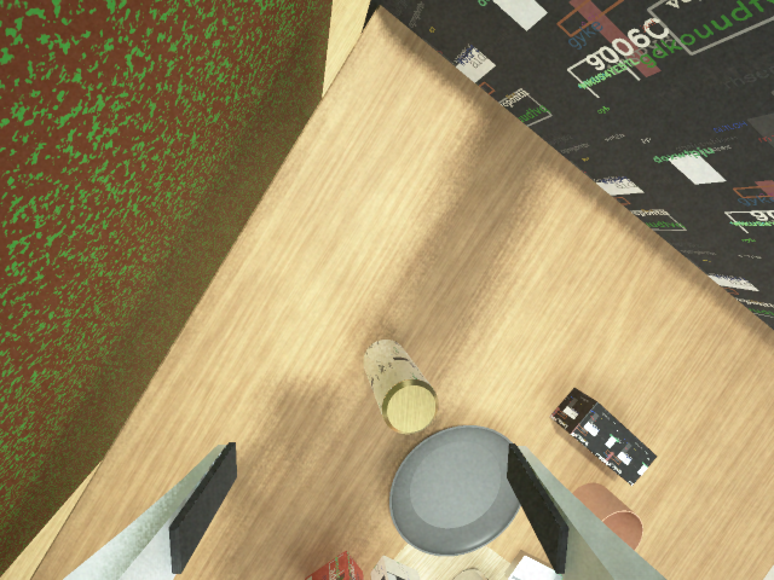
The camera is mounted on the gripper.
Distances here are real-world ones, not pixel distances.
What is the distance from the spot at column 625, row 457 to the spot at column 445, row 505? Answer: 0.246 metres
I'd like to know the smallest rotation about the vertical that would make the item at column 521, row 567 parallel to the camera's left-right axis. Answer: 34°
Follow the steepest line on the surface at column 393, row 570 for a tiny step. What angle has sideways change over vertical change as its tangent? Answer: 0°
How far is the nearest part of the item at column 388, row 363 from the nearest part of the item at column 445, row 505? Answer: 0.086 metres
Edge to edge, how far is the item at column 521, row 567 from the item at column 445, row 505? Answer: 0.064 metres
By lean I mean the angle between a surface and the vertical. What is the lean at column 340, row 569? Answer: 0°
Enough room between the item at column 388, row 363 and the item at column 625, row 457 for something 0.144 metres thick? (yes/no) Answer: yes
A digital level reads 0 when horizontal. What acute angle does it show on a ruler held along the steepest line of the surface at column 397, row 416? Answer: 0°
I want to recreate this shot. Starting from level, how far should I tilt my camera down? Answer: 75°
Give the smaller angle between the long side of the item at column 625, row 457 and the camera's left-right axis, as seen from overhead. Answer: 41°
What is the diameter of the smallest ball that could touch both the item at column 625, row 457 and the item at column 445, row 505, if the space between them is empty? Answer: 0.063 metres
